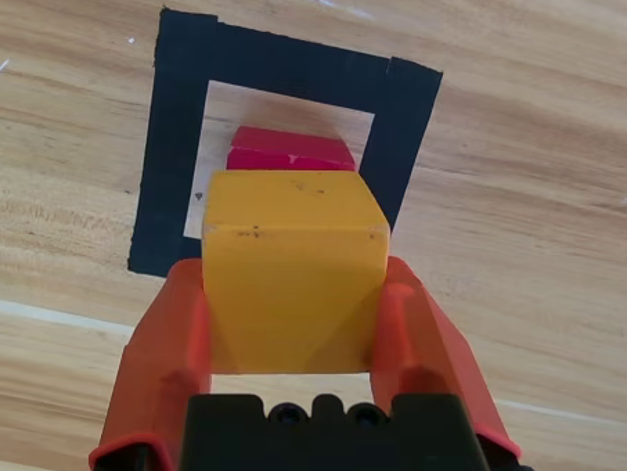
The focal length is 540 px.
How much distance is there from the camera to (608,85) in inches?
8.10

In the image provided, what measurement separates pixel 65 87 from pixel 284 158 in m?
0.092

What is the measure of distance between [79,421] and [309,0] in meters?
0.210

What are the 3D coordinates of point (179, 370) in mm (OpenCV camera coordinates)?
(-25, 25, 98)

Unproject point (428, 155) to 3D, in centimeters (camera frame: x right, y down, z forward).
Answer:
(4.3, -3.0, 21.1)

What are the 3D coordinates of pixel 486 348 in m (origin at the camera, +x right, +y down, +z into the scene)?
(0.075, 0.049, 0.243)

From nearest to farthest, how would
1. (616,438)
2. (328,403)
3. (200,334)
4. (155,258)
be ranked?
(328,403) → (200,334) → (155,258) → (616,438)

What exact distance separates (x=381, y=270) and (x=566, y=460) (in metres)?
0.206

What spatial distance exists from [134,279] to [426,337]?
0.150 m

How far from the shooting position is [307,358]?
132 mm

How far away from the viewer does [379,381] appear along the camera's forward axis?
12.2cm

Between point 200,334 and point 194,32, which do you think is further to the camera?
point 194,32

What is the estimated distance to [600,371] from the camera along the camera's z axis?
0.251m

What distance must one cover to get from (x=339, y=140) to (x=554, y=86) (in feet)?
0.261

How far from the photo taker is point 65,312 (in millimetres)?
227

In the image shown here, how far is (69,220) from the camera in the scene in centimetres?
21.2

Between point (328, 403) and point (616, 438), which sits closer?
point (328, 403)

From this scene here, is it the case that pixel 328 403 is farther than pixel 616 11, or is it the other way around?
pixel 616 11

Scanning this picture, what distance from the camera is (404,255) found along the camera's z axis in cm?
22.6

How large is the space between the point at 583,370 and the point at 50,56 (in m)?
0.256

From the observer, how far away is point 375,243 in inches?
4.75

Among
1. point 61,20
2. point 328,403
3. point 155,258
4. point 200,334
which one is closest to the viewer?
point 328,403

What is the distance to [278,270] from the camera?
0.397 ft
